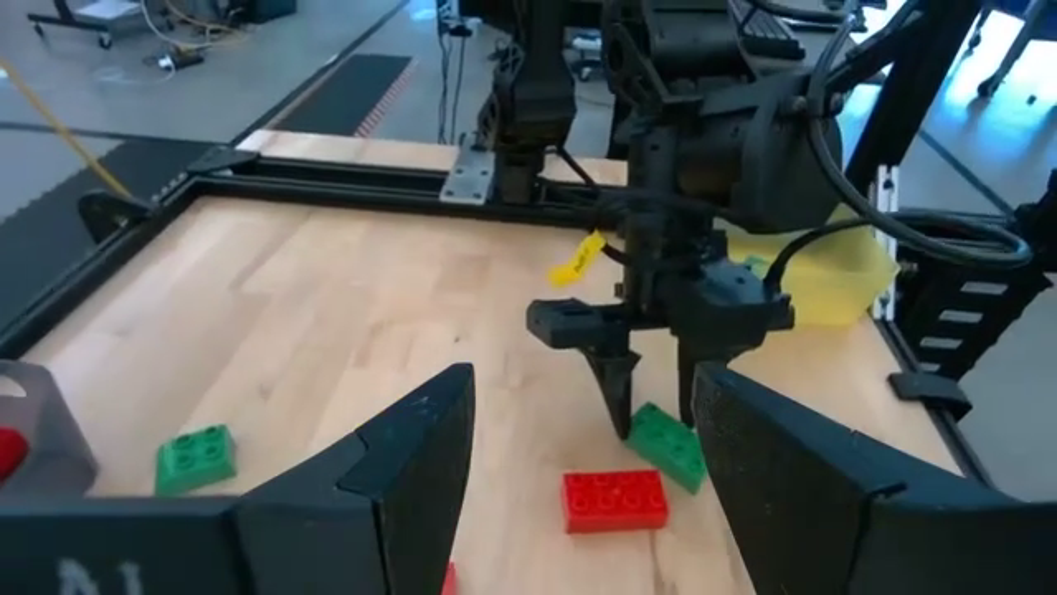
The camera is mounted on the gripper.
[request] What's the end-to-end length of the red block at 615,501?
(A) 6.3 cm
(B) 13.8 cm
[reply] A
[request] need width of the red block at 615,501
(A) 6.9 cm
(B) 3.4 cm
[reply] B
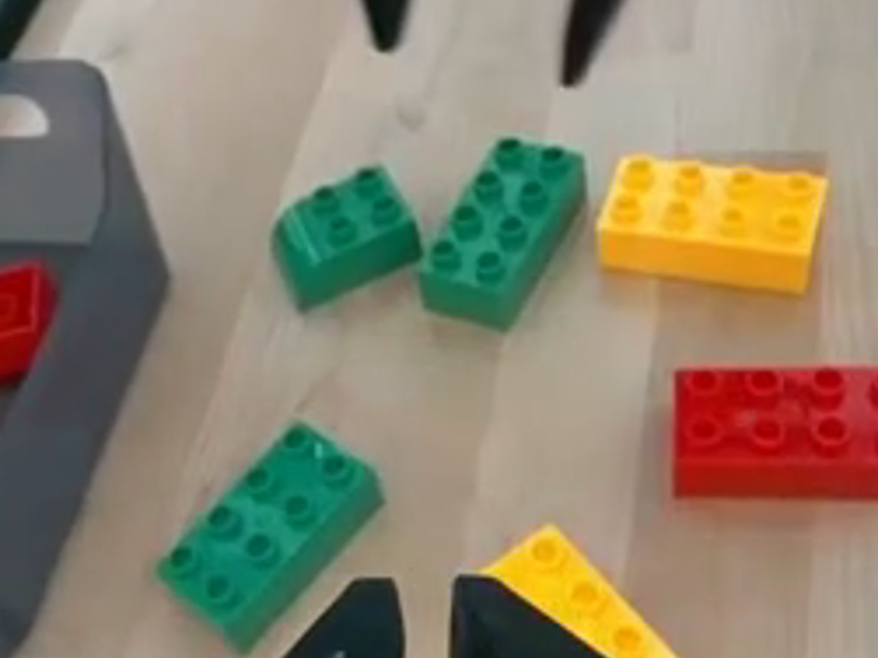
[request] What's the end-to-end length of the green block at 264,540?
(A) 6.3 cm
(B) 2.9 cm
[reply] A
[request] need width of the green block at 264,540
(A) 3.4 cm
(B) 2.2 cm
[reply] A
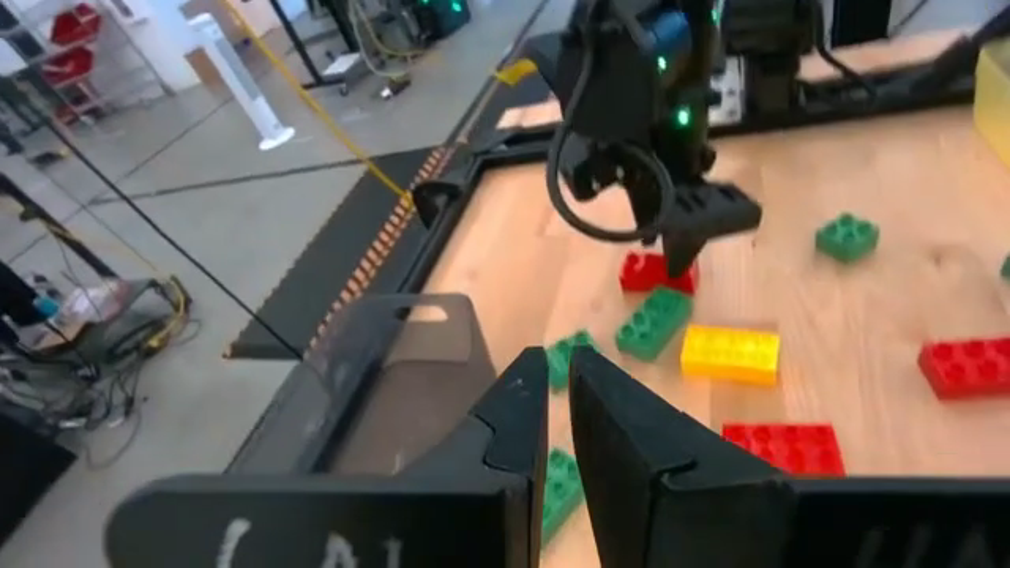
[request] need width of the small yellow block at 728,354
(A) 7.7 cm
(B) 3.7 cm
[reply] B
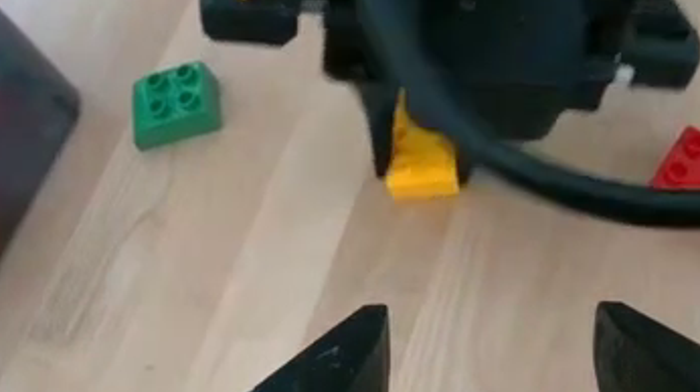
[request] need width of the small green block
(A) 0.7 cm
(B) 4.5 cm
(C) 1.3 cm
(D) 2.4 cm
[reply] B
